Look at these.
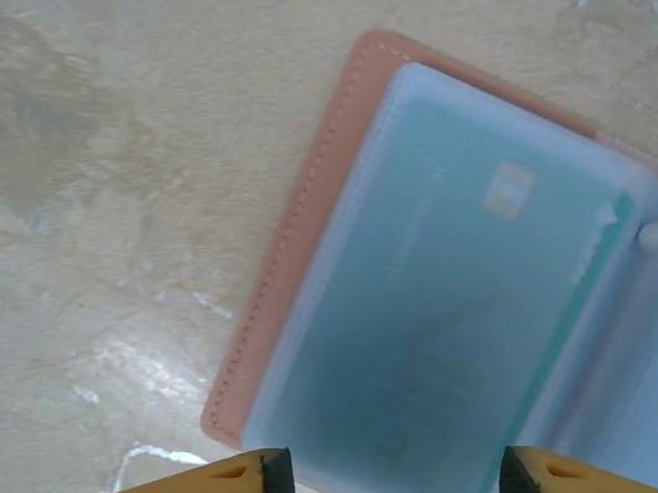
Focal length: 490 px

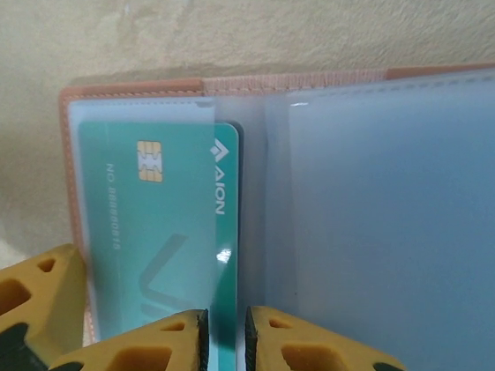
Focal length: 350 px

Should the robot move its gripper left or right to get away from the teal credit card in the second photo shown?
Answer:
Right.
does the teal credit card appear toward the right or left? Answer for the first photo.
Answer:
Right.
